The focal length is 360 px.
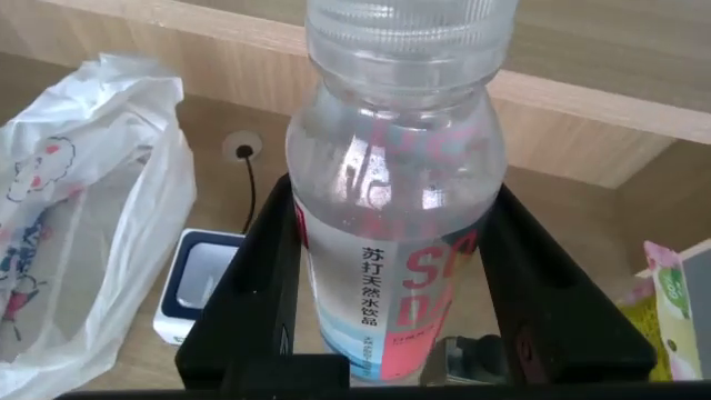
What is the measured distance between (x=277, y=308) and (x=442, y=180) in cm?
4.7

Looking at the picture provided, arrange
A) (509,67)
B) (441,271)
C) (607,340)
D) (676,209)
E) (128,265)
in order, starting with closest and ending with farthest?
(607,340)
(441,271)
(509,67)
(128,265)
(676,209)

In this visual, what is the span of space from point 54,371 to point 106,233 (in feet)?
0.561

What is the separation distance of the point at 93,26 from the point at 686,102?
68.6cm

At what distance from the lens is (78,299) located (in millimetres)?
402

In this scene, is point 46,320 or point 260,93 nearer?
point 46,320

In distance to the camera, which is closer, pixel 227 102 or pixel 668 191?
pixel 668 191

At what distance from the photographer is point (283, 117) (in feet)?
1.858

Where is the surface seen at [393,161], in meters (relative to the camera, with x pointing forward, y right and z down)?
(0.080, 0.008, -0.008)

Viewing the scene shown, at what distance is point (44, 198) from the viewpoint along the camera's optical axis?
438 millimetres

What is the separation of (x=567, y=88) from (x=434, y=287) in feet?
0.755

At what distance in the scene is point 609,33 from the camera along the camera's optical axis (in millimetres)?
298

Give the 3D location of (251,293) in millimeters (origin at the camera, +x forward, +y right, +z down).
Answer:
(81, -24, 21)

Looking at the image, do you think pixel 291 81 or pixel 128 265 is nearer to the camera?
pixel 128 265

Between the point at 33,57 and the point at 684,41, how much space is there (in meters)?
0.859

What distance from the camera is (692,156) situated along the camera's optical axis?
43.5cm

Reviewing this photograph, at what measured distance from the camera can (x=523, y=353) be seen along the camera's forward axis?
0.270 ft

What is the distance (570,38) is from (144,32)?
1.723 feet

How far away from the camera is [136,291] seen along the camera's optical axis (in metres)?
0.372

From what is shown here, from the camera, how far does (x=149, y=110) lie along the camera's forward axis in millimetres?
405

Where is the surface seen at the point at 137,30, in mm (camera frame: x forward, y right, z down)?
(499, -308, -236)

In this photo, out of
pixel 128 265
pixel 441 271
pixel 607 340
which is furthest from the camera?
pixel 128 265

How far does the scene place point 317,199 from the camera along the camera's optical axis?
0.091 meters
